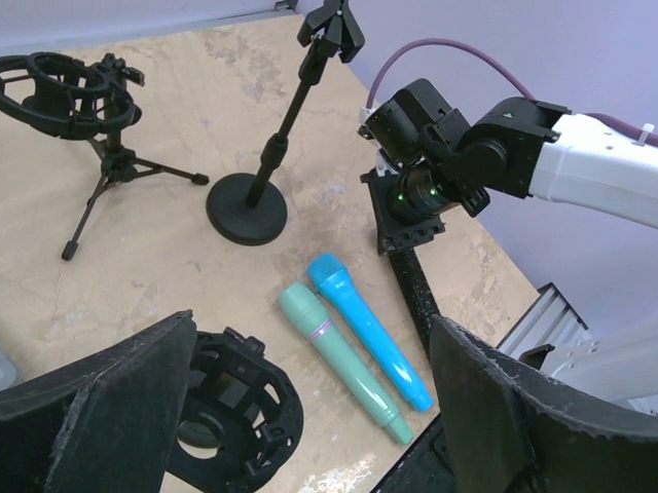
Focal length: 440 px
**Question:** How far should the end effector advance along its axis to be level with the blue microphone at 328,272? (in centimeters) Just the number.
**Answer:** 27.4

